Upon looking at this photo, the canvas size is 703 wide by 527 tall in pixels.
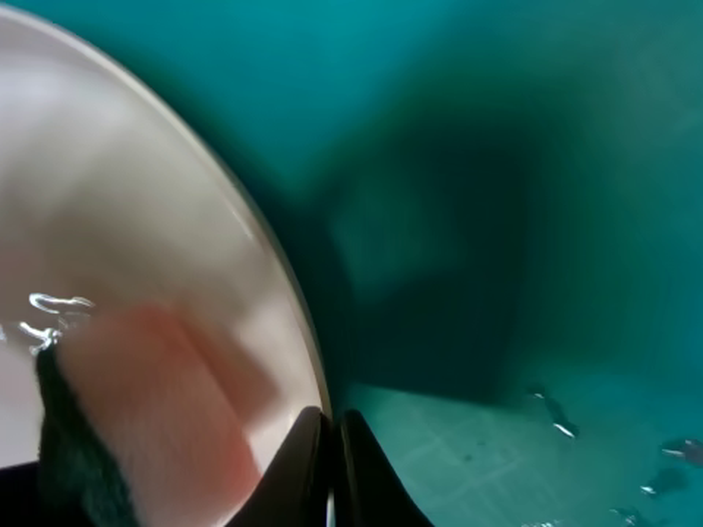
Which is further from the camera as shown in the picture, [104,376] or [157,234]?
[157,234]

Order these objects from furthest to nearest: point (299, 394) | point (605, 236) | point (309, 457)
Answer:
point (299, 394) > point (605, 236) > point (309, 457)

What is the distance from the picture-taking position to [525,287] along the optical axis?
9.8cm

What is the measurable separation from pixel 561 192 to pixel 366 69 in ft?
0.149

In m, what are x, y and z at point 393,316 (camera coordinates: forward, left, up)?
(0.107, -0.009, -0.012)

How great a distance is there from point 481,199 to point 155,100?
78mm

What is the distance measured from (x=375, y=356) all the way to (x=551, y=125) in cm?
6.1

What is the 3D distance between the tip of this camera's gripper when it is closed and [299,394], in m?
0.020

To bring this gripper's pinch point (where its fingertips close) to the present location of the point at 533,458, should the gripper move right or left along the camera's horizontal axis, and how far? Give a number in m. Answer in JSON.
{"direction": "right", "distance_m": 0.044}

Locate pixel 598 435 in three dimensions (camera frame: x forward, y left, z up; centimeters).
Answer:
(10.1, -5.1, -3.6)

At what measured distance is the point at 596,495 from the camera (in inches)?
4.07

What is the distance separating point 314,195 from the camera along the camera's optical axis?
106 millimetres

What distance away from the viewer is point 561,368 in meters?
0.100

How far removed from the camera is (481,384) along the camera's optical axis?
0.105 m

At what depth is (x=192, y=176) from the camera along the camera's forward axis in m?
0.110

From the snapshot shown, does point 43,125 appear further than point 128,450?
Yes

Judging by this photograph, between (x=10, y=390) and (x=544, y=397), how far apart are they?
15.1 cm

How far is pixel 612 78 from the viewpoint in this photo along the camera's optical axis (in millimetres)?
86

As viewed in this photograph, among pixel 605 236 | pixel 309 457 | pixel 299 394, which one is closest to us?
pixel 309 457

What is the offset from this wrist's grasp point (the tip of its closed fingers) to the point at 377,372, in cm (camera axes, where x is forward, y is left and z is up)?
(1.7, -1.0, 0.9)

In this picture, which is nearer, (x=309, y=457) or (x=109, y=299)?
(x=309, y=457)

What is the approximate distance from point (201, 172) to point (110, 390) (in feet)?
0.169

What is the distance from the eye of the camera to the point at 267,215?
110 mm

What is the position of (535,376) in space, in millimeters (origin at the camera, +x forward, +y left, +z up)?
(102, -39, -24)

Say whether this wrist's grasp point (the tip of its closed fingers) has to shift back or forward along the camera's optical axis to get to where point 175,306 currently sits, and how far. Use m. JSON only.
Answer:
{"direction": "forward", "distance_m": 0.023}

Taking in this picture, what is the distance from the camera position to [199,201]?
11.1cm

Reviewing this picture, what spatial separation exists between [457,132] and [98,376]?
3.44 inches
